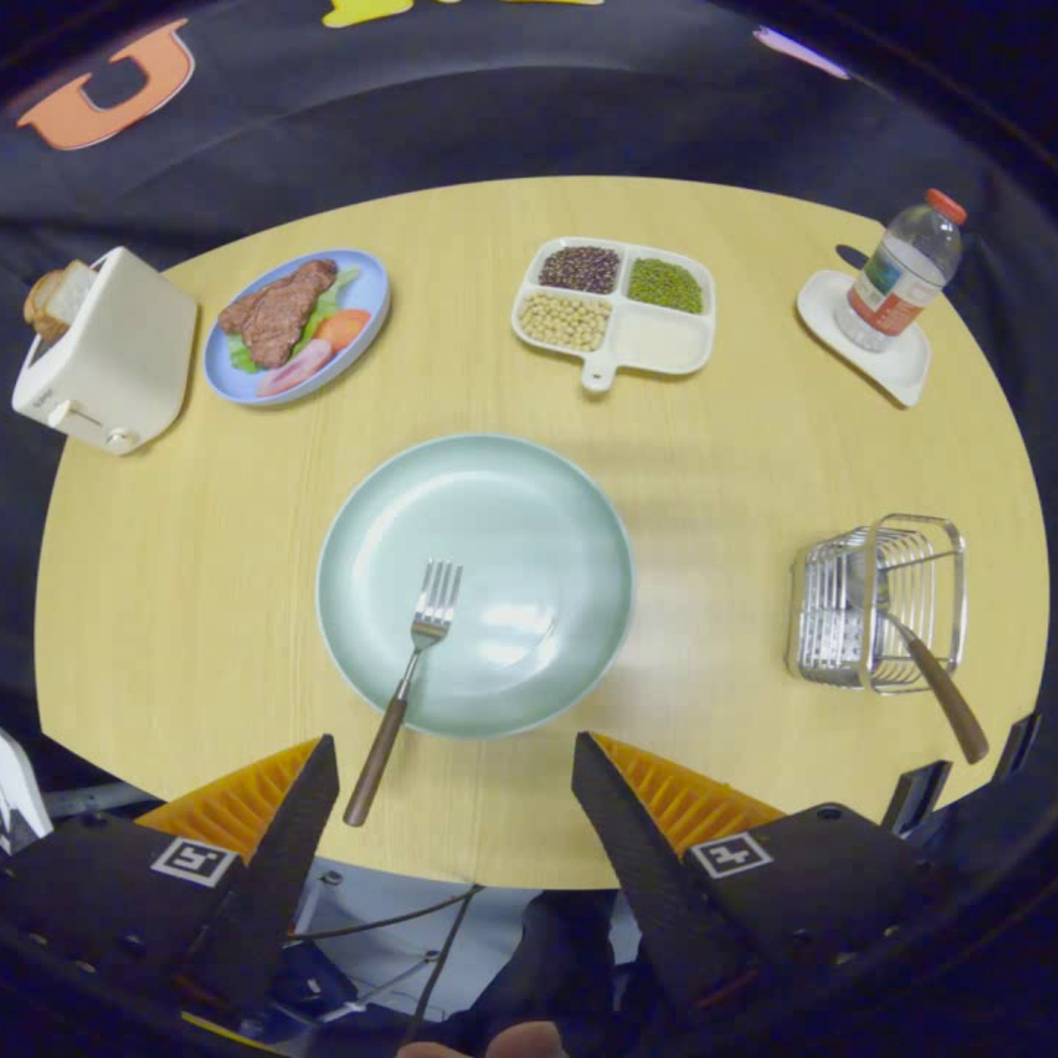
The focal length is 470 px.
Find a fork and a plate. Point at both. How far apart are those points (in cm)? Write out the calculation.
Fork: at (409, 669), depth ≈ 28.1 cm
Plate: at (541, 500), depth ≈ 30.1 cm
Difference across the image ≈ 14.7 cm
Depth difference = 30.1 − 28.1 = 2.0 cm
Straight-line distance = √(difference across the image² + depth difference²) = √(14.7² + 2.0²) = 14.8 cm
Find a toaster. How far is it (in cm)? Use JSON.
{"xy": [108, 353], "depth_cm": 28.4}
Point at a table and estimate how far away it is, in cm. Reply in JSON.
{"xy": [174, 588], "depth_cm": 35.4}
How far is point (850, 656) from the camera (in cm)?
17.8
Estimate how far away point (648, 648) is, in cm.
26.9
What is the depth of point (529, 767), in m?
0.264
